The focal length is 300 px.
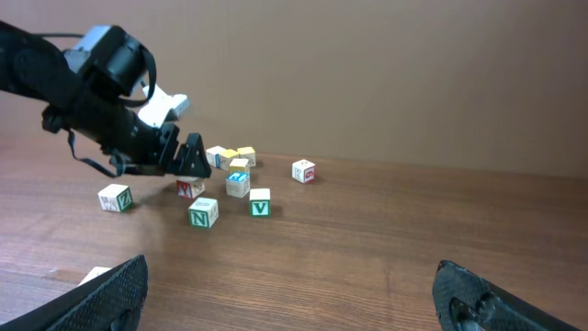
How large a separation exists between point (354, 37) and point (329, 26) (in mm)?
48

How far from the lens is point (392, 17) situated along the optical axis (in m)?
0.509

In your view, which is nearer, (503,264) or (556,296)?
(556,296)

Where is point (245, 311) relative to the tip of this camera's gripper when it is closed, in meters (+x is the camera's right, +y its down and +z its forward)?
(-0.045, 0.111, 0.201)

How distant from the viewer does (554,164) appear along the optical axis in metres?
0.570

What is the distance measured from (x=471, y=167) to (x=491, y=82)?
16.9 centimetres

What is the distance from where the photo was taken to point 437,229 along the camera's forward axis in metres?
0.421

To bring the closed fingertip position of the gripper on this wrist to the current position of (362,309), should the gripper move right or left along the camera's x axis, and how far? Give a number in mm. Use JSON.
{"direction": "right", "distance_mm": 72}

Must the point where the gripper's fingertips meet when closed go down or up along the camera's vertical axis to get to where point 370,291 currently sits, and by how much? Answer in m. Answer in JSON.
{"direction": "down", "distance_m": 0.102}

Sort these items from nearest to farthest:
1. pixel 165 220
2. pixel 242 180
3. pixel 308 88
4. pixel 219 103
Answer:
pixel 165 220, pixel 242 180, pixel 308 88, pixel 219 103

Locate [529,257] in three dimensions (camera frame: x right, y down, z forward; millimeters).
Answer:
(300, 117, 371)

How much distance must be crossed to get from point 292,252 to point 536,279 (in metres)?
0.283

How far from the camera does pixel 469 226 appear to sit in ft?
1.402

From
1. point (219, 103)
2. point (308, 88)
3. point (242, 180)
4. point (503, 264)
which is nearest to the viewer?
point (503, 264)

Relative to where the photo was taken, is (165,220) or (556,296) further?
(165,220)

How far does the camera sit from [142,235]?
0.397 m

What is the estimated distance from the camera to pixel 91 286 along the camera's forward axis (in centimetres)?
7.1

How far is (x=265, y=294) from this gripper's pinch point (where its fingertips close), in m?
0.243

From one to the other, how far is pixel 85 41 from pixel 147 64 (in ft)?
0.213

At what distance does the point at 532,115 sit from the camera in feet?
1.771

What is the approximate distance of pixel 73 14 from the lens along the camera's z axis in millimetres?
591

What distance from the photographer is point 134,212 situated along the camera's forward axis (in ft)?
1.452

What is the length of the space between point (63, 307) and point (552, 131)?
2.374 ft

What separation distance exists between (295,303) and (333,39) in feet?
1.451

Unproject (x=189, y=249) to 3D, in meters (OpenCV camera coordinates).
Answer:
(-0.128, 0.107, 0.374)

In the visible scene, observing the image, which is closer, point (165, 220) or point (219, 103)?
point (165, 220)

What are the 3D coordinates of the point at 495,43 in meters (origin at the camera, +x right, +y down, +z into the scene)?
(0.348, -0.206, 0.501)
